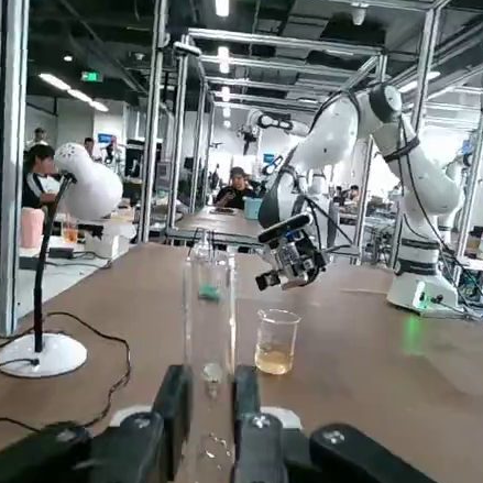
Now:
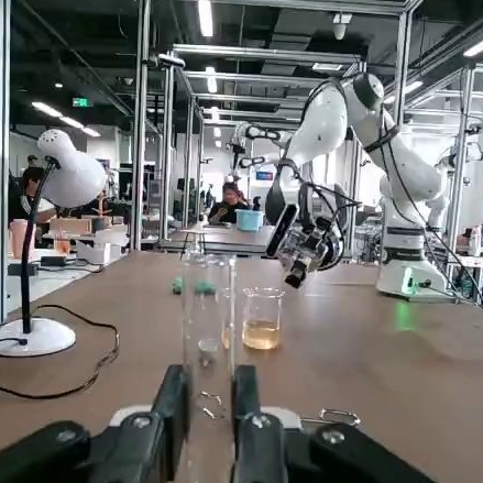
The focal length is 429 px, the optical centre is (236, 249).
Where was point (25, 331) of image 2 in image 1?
[37, 350]
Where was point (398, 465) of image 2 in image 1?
on the gripper
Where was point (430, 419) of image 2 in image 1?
[446, 472]
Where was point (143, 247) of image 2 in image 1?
[150, 236]
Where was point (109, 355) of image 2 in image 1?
[122, 379]
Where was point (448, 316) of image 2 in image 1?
[459, 336]
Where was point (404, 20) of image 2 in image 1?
[431, 17]
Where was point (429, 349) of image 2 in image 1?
[442, 380]
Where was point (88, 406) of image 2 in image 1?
hidden
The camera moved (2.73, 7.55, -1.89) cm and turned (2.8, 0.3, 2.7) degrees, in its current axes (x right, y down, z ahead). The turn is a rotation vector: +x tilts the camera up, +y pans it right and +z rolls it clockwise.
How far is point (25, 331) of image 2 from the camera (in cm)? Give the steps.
Same point in image 1: (37, 350)
Lens distortion: small
With the camera's turn undone = (37, 350) rotated by (-2.8, -0.3, -2.7) degrees = (37, 382)
Shift in y = 382 − 331 = 51 px
Pixels from centre = 382 − 249 = 133 px
Depth = (focal length × move down − pixels from centre × move ahead) ÷ shift = (429 × 7.55 − 133 × (-1.89)) ÷ 51 = (3238.95 − (-251.37)) ÷ 51 = 3490.32 ÷ 51 = 68.4 cm
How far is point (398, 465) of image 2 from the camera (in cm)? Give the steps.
Same point in image 1: it moves with the camera, so can't triangulate
Estimated depth ≈ 9.1 cm
